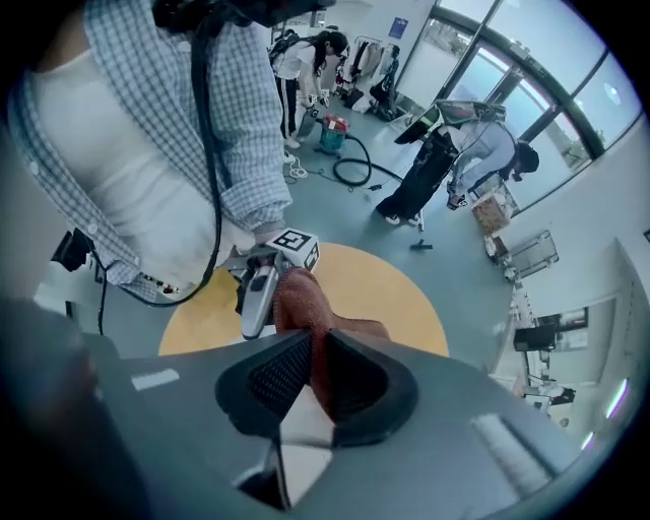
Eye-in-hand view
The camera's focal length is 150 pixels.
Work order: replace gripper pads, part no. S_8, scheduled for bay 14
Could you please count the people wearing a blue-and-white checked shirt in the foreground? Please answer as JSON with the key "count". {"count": 1}
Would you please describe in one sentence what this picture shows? A wide-angle view from a gripper holding a reddish-brown item, with a person in a checked shirt close by and other people bending over in a bright room with large windows.
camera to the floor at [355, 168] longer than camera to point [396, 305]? Yes.
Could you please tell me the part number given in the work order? S_8
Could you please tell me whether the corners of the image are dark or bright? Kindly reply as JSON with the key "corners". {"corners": "dark"}
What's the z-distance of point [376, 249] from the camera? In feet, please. 4.7 feet.
